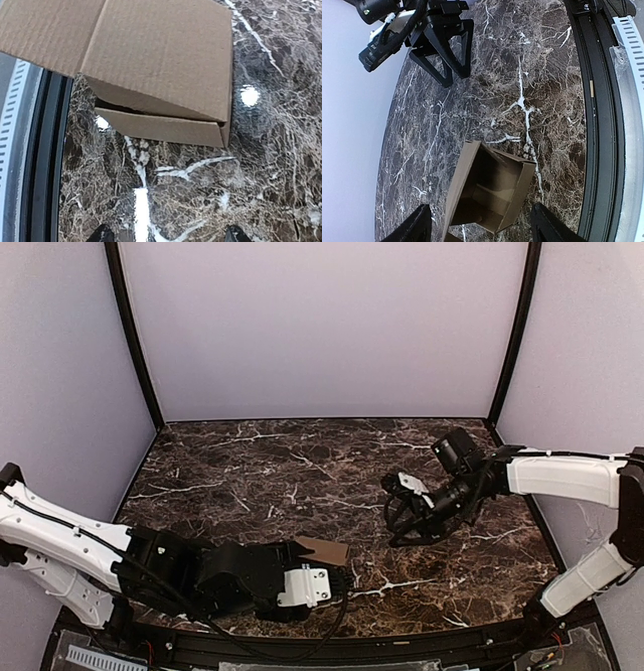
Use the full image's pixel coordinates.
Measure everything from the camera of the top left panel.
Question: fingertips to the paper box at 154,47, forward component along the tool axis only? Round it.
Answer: 0.10 meters

